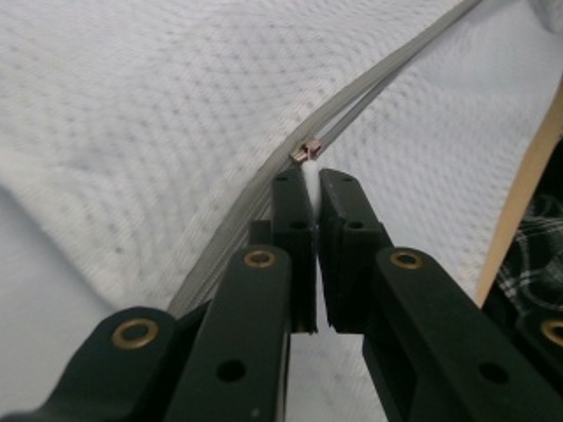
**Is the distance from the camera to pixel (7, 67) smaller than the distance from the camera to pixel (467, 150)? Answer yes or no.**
yes

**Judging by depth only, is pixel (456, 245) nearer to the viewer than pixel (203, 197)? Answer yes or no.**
no

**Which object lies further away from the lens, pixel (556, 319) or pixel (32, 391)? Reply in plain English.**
The farther one is pixel (32, 391).

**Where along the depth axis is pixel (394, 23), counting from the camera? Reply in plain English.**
It's about 20.3 cm away.

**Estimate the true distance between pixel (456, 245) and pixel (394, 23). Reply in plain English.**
It comes to 12.1 cm.

